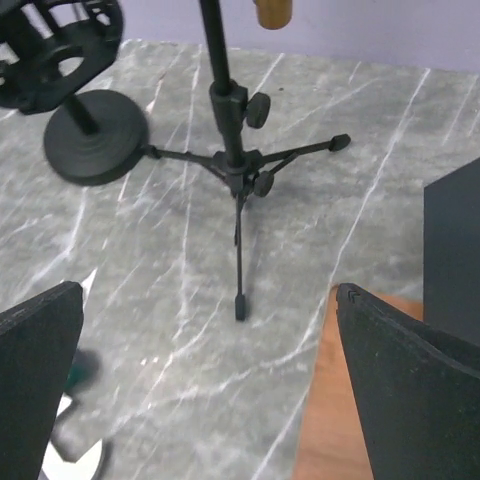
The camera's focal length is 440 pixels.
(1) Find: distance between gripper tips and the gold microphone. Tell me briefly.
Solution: Estimated at 8.8 inches.
